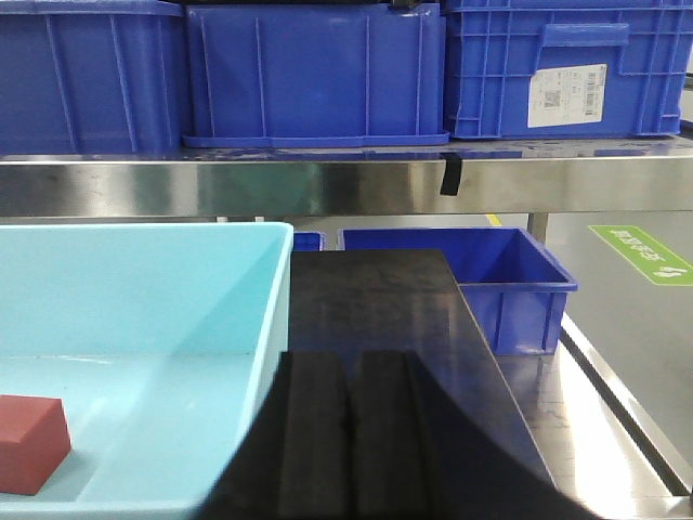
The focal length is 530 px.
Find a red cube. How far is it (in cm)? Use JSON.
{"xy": [35, 438], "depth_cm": 27.6}
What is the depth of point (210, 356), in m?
0.394
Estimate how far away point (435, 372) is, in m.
0.390
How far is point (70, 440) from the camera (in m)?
0.318
